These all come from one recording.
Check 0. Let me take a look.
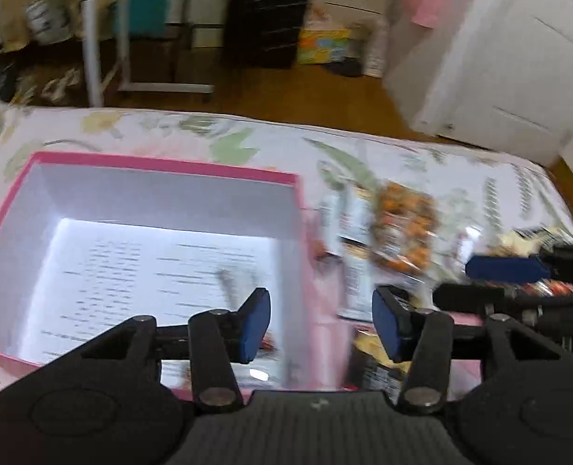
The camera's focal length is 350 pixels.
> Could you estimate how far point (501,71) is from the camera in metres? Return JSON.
{"value_m": 1.131}
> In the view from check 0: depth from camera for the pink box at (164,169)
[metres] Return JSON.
{"value_m": 0.312}
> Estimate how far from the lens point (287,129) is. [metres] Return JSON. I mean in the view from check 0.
{"value_m": 0.549}
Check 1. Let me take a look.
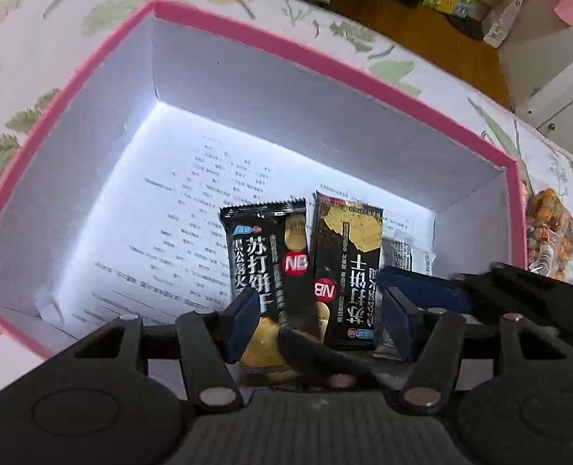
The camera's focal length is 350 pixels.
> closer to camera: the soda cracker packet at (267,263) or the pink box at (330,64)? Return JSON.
{"value": "pink box"}
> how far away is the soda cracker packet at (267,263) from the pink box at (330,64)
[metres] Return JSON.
{"value_m": 0.137}
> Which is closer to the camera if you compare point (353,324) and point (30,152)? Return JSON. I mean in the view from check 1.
{"value": "point (30,152)"}
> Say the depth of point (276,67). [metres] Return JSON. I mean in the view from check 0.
{"value_m": 1.517}
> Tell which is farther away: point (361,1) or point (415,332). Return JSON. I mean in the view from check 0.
{"value": "point (361,1)"}
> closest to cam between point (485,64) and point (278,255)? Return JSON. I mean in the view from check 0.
{"value": "point (278,255)"}
